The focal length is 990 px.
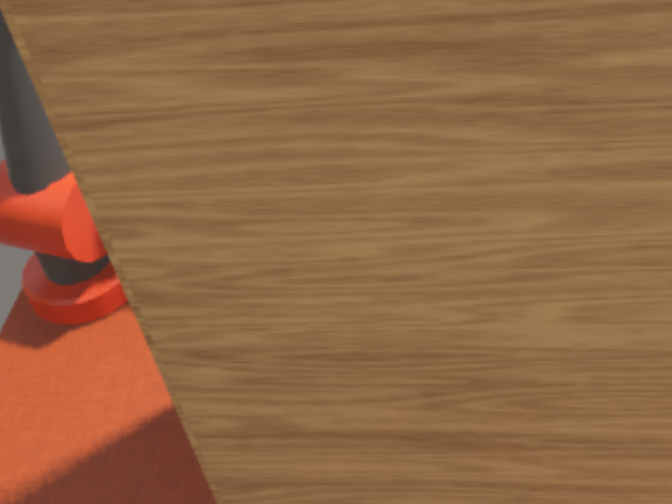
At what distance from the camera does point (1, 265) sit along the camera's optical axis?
2.58 metres

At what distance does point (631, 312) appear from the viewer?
572mm

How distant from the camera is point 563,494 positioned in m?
0.71

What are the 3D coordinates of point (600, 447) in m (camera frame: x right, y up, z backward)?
(0.178, -0.131, -0.665)

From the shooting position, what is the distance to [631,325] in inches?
22.80

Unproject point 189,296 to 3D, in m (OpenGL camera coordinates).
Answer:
(-0.090, -0.027, -0.617)

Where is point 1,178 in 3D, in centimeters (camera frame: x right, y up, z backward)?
(-32.0, 7.1, -96.7)

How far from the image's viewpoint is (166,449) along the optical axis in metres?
0.89

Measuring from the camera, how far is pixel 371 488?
73.6cm

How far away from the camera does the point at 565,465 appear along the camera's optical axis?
0.68 metres

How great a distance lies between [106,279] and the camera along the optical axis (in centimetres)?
101.0

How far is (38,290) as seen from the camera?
1017mm
